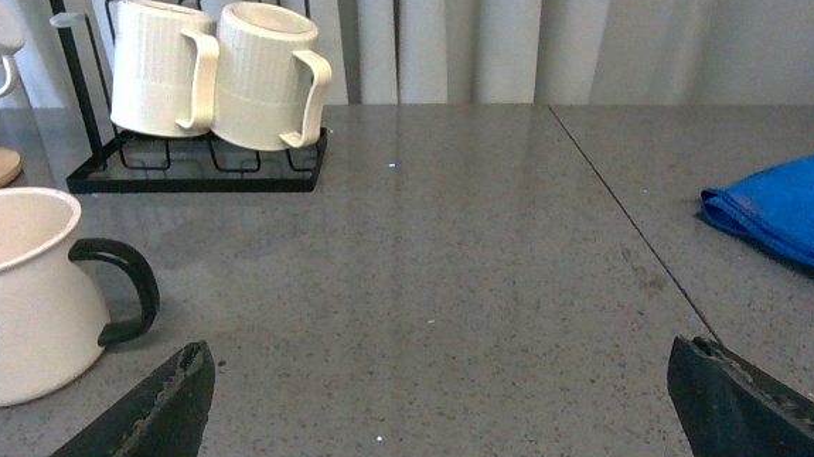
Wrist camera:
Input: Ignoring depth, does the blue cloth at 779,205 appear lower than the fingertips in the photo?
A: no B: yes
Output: A: no
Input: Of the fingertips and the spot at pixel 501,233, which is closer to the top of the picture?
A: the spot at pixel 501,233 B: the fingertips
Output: A: the spot at pixel 501,233
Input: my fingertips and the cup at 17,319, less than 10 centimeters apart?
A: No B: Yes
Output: A: No
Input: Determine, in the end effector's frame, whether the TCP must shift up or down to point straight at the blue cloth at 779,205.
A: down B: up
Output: A: down
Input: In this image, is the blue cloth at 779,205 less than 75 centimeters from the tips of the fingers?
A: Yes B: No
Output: A: Yes
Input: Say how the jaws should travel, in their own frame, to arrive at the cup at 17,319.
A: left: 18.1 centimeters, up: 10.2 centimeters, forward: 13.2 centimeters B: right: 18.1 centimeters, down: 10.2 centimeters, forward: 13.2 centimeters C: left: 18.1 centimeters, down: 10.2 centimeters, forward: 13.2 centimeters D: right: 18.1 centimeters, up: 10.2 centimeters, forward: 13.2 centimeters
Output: C: left: 18.1 centimeters, down: 10.2 centimeters, forward: 13.2 centimeters
